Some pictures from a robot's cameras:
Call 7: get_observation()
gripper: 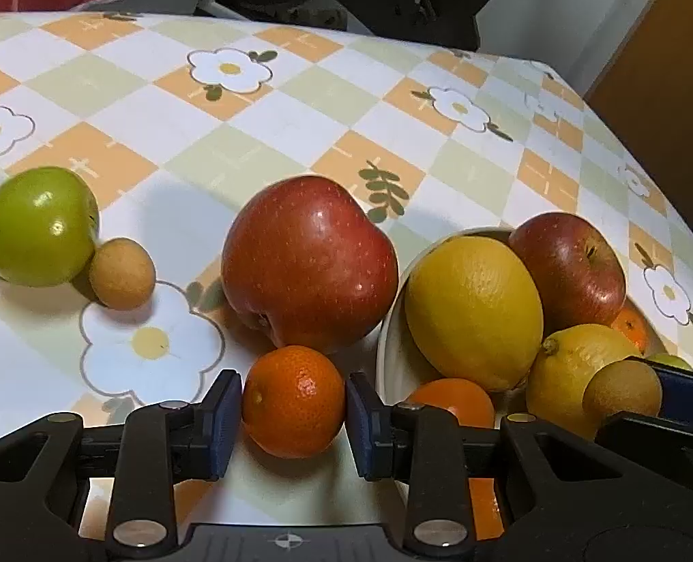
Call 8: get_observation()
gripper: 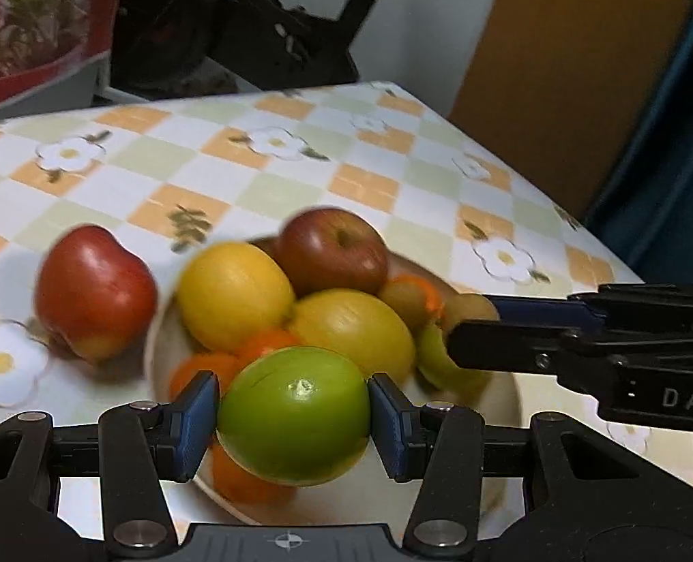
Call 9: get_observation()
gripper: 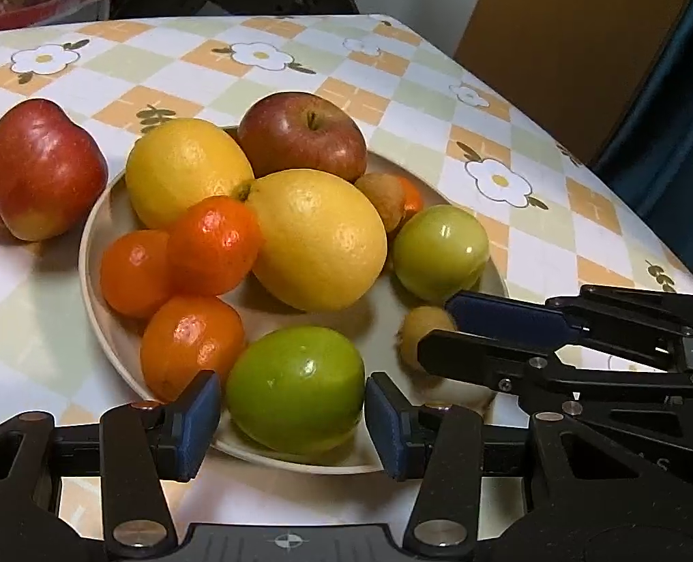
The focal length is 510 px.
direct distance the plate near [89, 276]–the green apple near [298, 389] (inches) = 3.6
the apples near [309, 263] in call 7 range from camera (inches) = 6.6
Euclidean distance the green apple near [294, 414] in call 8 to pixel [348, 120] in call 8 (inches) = 16.4
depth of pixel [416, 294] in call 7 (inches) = 7.6
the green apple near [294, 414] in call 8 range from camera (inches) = 5.0
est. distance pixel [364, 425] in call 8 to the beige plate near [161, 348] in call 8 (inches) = 4.8
